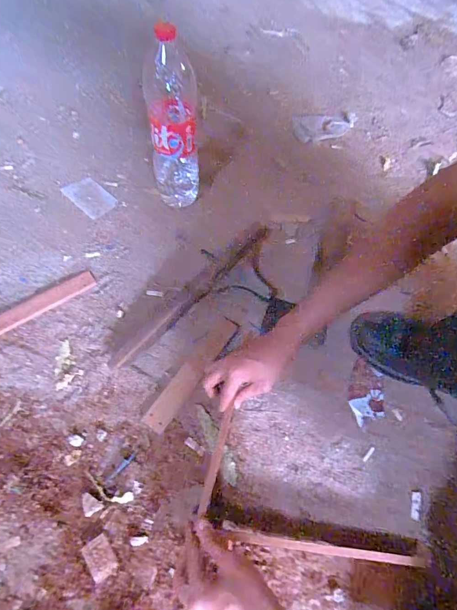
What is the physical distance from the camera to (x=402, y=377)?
0.546 metres

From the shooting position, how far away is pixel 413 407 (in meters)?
0.534

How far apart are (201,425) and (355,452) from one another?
23.2 centimetres

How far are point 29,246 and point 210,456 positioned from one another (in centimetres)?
54.7

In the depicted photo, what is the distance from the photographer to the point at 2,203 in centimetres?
77.3

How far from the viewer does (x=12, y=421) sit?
53.5cm

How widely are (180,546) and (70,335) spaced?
0.368m

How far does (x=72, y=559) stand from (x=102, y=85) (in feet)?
3.101

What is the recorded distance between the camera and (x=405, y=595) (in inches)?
16.48

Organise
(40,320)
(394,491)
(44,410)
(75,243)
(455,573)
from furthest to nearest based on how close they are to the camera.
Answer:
1. (75,243)
2. (40,320)
3. (44,410)
4. (394,491)
5. (455,573)

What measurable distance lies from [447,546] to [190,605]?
0.326 metres

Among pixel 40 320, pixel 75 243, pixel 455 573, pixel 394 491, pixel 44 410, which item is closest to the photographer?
pixel 455 573

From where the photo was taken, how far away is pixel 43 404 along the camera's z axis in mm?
550

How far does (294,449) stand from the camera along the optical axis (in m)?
0.516

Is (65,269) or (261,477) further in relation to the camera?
(65,269)

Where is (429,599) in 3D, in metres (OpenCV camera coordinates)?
(0.238, 0.347, 0.412)

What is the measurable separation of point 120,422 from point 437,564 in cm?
45.9

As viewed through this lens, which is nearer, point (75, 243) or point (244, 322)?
point (244, 322)

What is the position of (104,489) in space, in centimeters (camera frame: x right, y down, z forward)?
(-17.3, 25.6, 48.8)

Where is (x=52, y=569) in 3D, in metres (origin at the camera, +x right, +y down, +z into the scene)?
(-0.224, 0.336, 0.448)

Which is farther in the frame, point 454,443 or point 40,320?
point 40,320

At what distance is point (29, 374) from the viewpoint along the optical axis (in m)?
0.574

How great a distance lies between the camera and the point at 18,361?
0.583 meters
